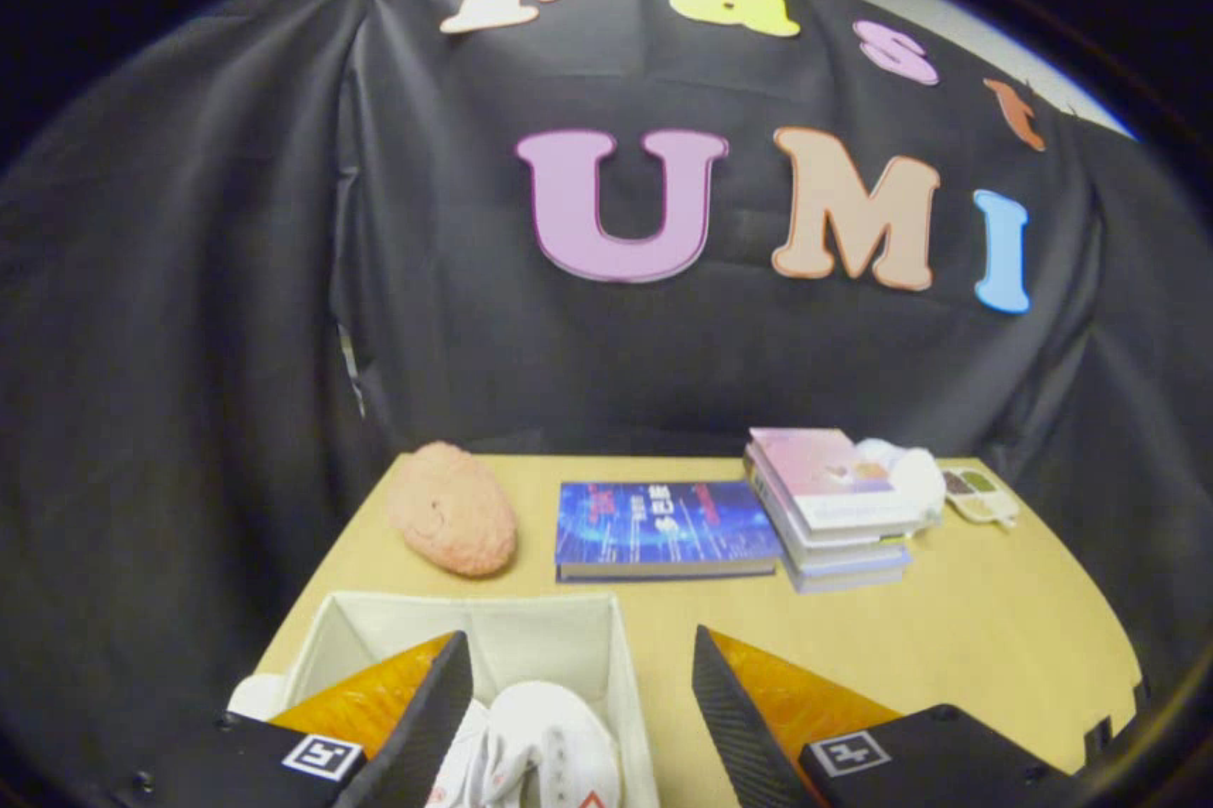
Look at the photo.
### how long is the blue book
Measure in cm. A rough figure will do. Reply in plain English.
I'd say 25 cm.

